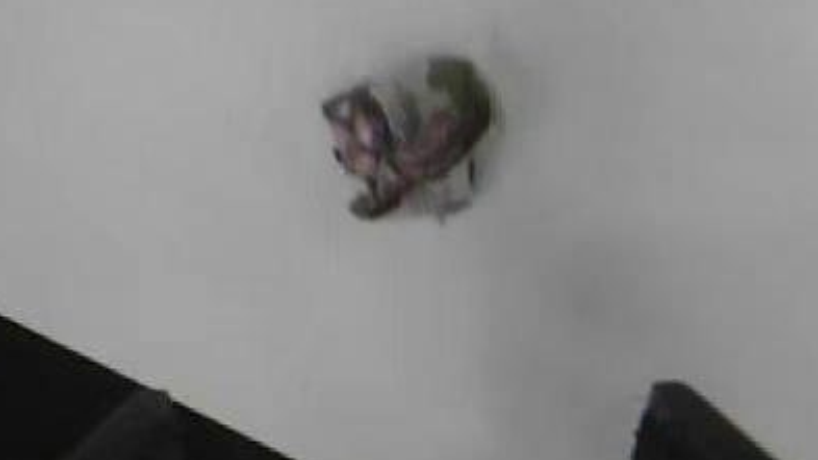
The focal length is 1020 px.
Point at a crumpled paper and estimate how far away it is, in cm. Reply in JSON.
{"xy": [411, 140], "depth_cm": 25.7}
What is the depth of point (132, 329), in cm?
30.9
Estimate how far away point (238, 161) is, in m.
0.290
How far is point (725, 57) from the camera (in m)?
0.264
